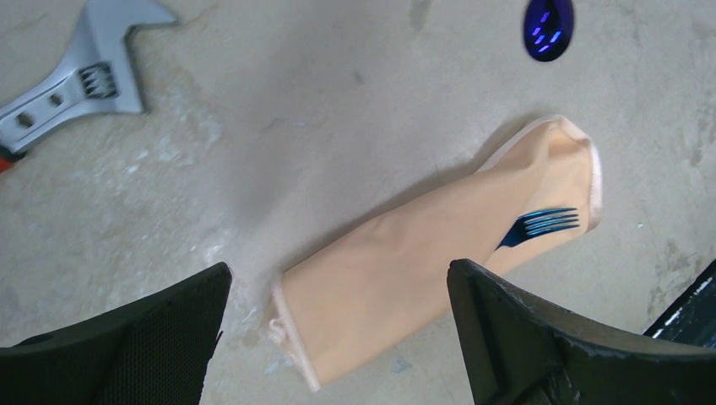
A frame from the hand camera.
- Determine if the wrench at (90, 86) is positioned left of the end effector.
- Yes.
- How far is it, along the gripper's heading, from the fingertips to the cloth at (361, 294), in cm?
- In the pointing direction, the distance still to close between the jaws and the cloth at (361, 294) is 4.8 cm.
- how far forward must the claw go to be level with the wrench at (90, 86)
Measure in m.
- Only counting the approach direction, the wrench at (90, 86) is forward of the fingertip plane by 0.113 m.
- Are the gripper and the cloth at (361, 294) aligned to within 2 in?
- No.
